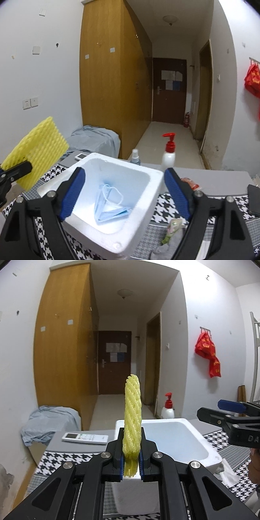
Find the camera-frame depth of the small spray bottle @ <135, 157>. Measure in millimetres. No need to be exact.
382 mm.
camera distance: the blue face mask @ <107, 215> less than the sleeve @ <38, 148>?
No.
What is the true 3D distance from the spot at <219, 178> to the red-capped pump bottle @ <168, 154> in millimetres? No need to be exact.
303 mm.
